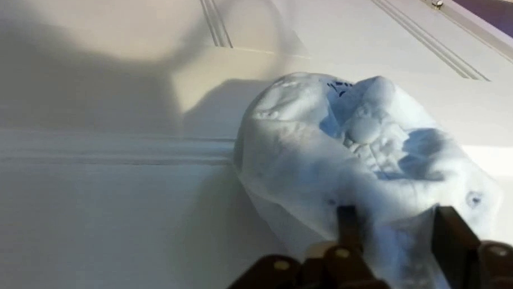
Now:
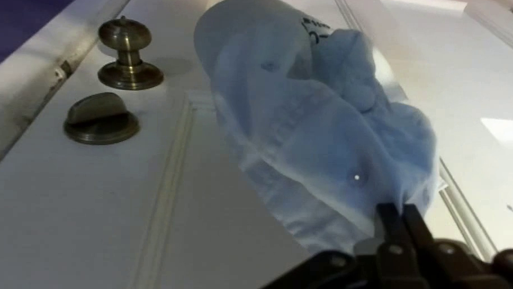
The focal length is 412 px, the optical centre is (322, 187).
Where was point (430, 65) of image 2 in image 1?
[310, 58]
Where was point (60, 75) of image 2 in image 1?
out of view
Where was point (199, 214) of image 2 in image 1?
out of view
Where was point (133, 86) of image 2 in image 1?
out of view
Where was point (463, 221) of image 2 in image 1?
out of view
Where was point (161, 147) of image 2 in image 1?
out of view
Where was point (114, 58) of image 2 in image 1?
out of view
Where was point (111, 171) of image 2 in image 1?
out of view
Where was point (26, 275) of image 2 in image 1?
out of view
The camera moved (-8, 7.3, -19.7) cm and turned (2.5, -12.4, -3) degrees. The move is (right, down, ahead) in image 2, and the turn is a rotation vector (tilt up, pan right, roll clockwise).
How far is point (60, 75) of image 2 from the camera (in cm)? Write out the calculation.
Same point in image 1: out of view, so can't triangulate
Depth by eye ≈ 45.7 cm
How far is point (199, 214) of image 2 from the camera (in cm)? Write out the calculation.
Same point in image 1: out of view, so can't triangulate
Depth by eye ≈ 34.1 cm
